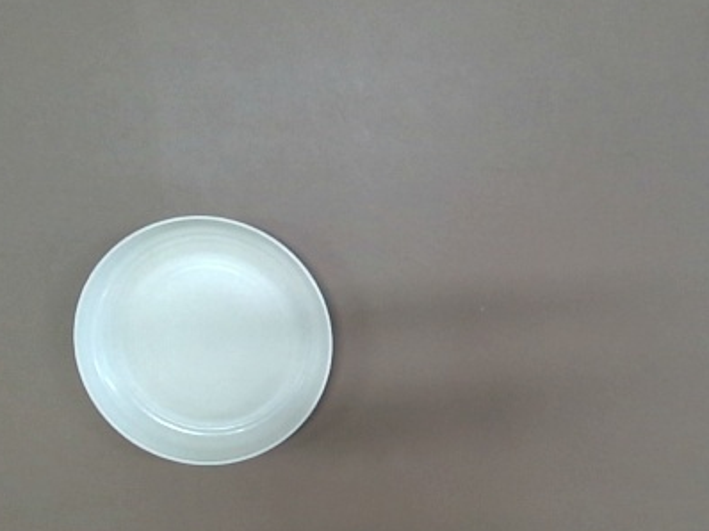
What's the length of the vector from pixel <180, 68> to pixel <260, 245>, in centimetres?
14.5 cm

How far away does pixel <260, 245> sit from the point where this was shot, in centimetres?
53.5 cm

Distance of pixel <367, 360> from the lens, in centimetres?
56.1 cm

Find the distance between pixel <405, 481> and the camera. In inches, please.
22.5 in

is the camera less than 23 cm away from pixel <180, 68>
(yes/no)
no

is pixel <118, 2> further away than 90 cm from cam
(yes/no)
no

